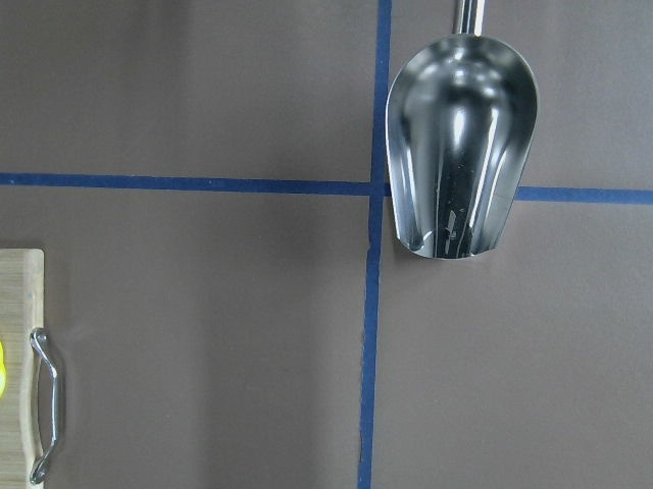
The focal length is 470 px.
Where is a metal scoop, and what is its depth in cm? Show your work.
Position in the image: (461, 111)
Edges: (386, 129), (533, 129)
Size in pixels = 533 - 386 = 147 px
True size ~ 9.4 cm
Distance from the camera = focal length * true size / size in pixels = 470 * 9.4 / 147 = 30.1 cm
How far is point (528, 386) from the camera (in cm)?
34.2
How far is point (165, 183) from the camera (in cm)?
36.5
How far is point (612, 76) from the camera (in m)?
0.338
